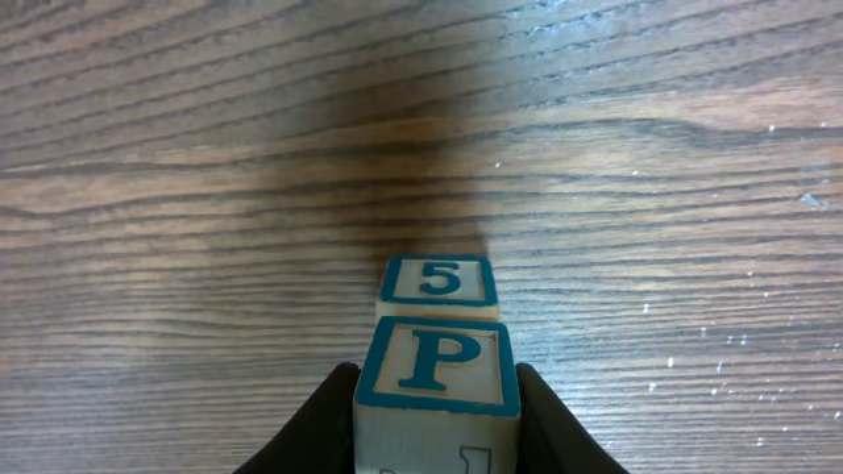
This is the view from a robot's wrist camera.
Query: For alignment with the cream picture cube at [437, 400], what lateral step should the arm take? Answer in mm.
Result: right by 4
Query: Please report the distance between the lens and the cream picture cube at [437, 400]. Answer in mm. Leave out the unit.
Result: 75
